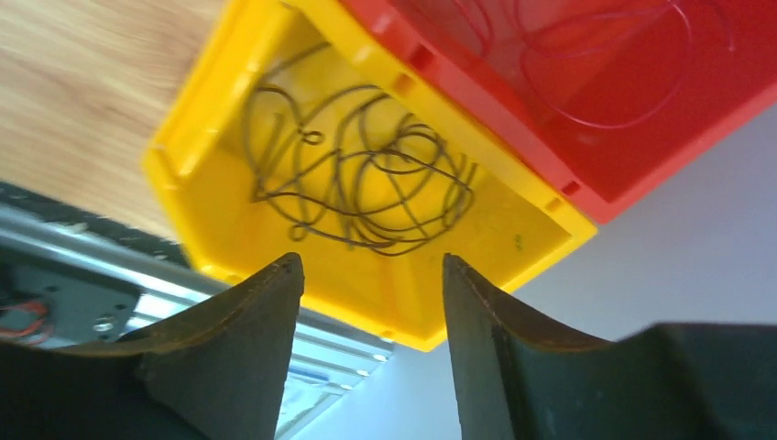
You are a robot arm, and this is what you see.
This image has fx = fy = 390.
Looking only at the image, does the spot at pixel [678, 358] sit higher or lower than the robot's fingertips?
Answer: lower
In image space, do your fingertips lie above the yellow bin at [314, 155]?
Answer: no
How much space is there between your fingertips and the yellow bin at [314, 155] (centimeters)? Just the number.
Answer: 9.8
